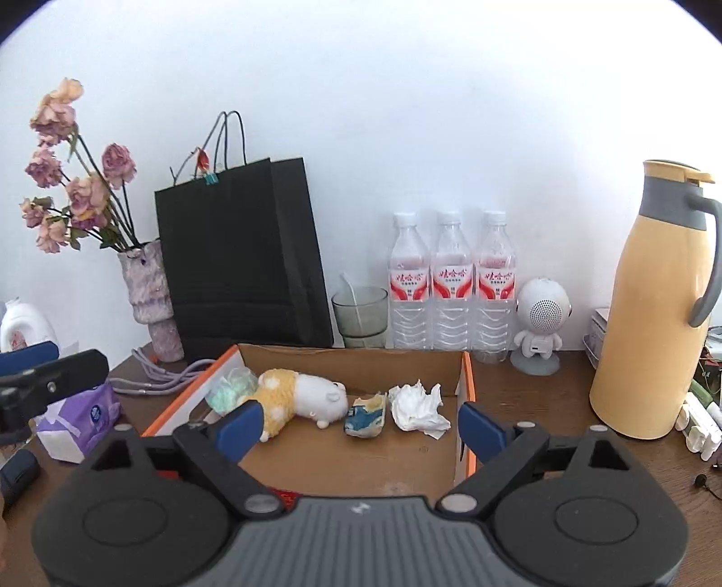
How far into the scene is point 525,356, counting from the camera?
18.5 in
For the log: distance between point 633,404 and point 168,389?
26.2 in
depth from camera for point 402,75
15.1 in
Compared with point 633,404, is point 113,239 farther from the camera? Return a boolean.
True
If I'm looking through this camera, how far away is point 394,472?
12.8 in
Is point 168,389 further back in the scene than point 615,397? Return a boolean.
True
